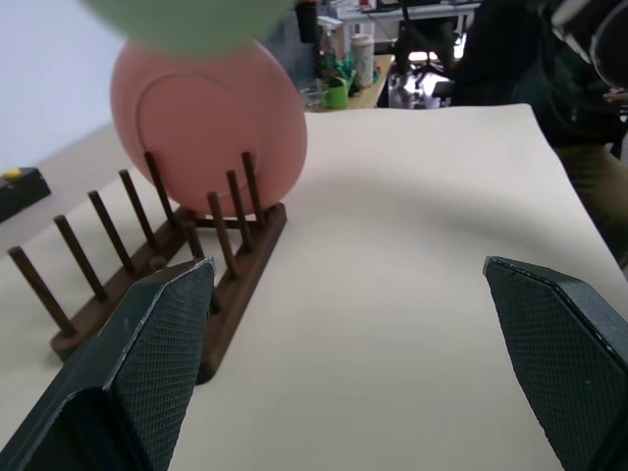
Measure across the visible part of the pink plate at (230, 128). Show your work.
Real size ≈ 17.5 cm
Opposite edges: (117, 130), (305, 128)
Size in the image = sqrt((305 - 117)^2 + (130 - 128)^2) = 188 px
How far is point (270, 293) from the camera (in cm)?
33.0
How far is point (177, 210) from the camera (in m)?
0.424
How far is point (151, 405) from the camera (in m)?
0.066
